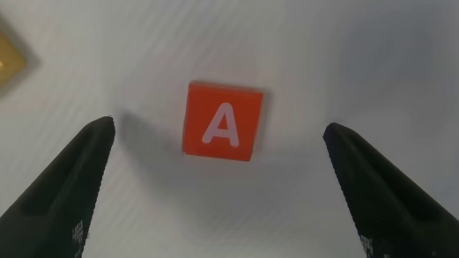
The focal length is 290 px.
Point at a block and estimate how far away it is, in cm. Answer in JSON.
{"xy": [223, 108], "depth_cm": 11.5}
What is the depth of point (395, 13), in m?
0.118
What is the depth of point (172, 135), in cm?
13.5
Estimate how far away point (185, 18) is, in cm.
12.0
